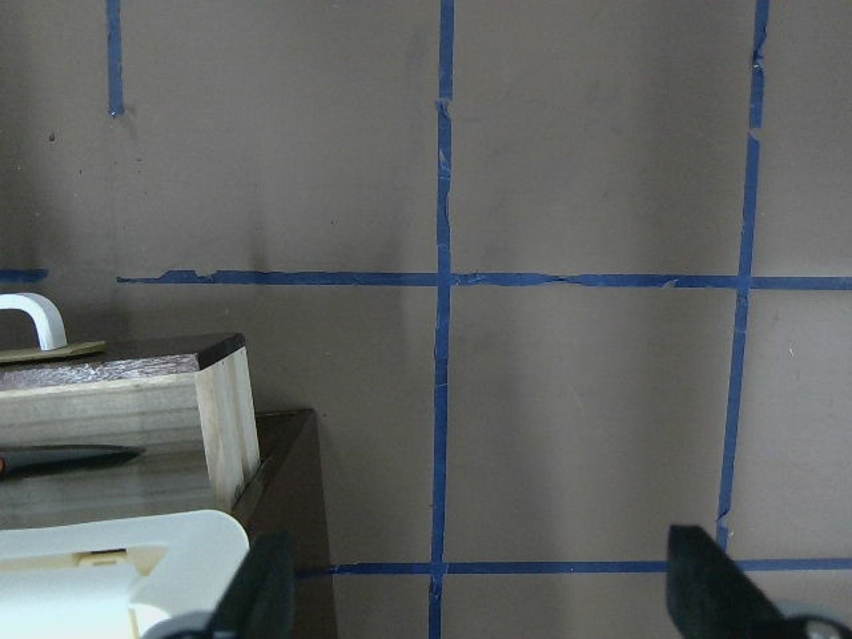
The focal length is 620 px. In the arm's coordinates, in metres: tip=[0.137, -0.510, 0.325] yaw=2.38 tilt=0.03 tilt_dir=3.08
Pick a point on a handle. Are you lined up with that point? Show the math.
Handle: pixel (33, 305)
Spot straight below the gripper: (435, 363)
Offset right in the image ~ -0.236 m
Offset up in the image ~ 0.057 m
Image right, in the arm's axes = (cos(yaw), sin(yaw)) = (cos(2.38), sin(2.38)) = (-0.724, 0.690)
Image up, in the arm's axes = (-sin(yaw), cos(yaw)) = (-0.690, -0.724)
Move = offset right * image right + offset up * image up = -0.236 * (-0.724, 0.690) + 0.057 * (-0.690, -0.724) = (0.132, -0.204) m
Target = tip + move = (0.137, -0.510) + (0.132, -0.204) = (0.269, -0.714) m
Distance to move = sqrt(0.132**2 + (-0.204)**2) = 0.243 m
Lined up (within 0.02 m)? 0.243 >= 0.02, so no
